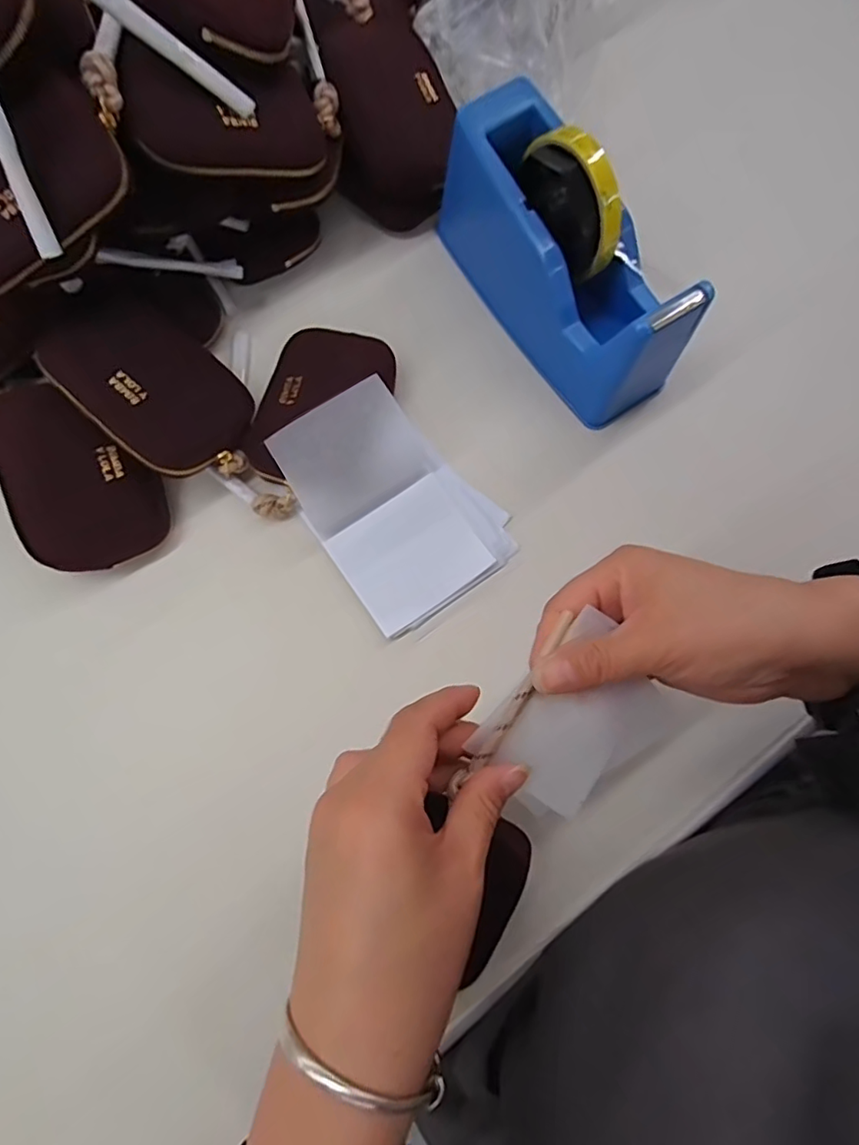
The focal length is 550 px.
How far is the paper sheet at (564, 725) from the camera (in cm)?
24.9
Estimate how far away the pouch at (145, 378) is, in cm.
34.4
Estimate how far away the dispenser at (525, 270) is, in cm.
36.2
